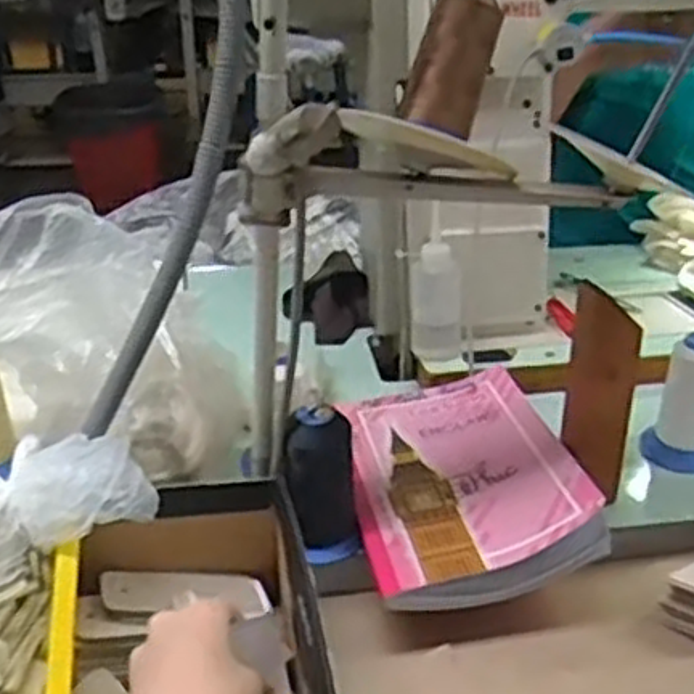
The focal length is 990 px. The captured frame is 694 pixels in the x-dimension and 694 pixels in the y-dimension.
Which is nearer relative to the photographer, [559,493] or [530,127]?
[559,493]

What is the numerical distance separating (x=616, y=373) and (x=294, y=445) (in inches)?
9.21

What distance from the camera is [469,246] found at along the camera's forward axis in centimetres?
90.7

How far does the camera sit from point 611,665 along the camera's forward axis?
661 mm

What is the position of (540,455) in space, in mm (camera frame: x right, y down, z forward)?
(146, 82, 745)

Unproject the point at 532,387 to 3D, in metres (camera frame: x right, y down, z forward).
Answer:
(0.170, 0.037, 0.903)

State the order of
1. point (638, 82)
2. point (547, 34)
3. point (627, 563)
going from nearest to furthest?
point (627, 563) → point (547, 34) → point (638, 82)

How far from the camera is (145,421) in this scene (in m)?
0.720

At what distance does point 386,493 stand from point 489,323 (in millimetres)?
266

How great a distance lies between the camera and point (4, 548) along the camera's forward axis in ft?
1.933

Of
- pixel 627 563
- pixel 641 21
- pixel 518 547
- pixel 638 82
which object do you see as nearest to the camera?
pixel 518 547

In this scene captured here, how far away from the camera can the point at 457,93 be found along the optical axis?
623 millimetres

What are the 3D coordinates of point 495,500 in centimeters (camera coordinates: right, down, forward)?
(10.7, 11.1, 71.2)

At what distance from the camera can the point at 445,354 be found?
35.95 inches

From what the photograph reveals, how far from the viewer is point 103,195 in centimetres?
286.8

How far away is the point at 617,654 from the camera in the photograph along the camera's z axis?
2.195 ft

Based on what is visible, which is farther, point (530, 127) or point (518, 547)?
point (530, 127)

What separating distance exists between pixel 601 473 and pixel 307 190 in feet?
0.984

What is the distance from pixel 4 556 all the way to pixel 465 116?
0.388 metres

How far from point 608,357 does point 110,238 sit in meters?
0.404

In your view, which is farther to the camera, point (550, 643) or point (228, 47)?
point (550, 643)

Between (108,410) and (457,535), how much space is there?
25.3 cm

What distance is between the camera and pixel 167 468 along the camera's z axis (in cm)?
68.2
